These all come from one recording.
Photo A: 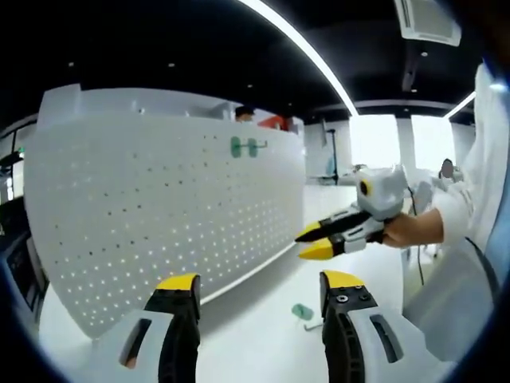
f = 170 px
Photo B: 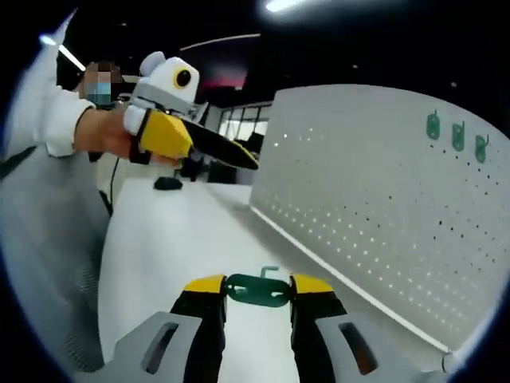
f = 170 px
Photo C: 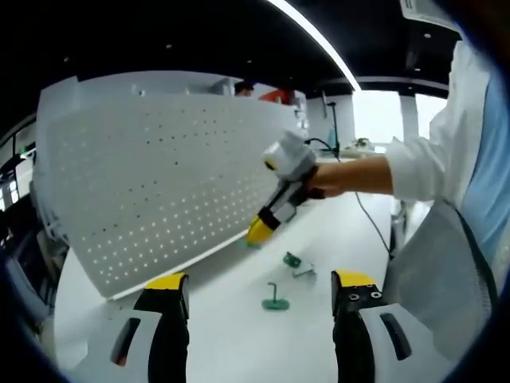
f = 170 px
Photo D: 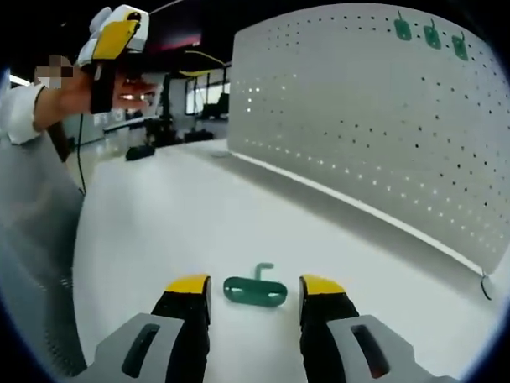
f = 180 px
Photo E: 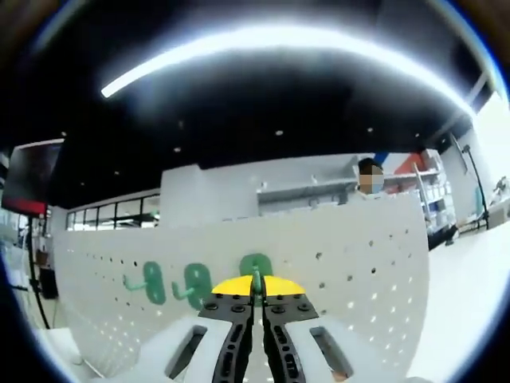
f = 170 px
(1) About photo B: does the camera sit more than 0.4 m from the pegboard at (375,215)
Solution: No.
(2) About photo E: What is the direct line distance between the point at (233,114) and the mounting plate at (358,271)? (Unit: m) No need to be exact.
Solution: Approximately 2.18 m.
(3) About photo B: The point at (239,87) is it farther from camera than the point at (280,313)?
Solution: Yes.
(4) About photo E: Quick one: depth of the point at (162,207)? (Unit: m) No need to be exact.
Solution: Approximately 2.56 m.
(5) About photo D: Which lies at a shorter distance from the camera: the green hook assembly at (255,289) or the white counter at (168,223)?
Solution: The green hook assembly.
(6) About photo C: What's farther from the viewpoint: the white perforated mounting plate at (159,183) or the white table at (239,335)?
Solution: The white perforated mounting plate.
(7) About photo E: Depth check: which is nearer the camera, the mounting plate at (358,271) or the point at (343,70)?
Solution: The mounting plate at (358,271).
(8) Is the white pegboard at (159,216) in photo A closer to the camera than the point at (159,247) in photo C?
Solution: Yes.
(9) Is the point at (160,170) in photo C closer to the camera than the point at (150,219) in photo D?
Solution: No.
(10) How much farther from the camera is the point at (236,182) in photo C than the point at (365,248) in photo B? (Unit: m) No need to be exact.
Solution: 0.18 m.
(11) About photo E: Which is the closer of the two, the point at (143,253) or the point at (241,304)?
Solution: The point at (241,304).
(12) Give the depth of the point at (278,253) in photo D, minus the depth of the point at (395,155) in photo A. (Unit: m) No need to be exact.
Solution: -3.43 m.
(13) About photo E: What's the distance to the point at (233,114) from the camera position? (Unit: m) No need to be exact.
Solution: Approximately 1.95 m.
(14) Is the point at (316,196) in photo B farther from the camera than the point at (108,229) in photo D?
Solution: Yes.
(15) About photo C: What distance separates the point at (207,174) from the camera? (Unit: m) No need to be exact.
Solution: Approximately 0.36 m.
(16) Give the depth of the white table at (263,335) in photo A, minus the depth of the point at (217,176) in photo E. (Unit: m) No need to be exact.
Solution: -2.63 m.
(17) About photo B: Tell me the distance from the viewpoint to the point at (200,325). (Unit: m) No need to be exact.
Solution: Approximately 0.05 m.
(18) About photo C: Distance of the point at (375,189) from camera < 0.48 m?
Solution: Yes.
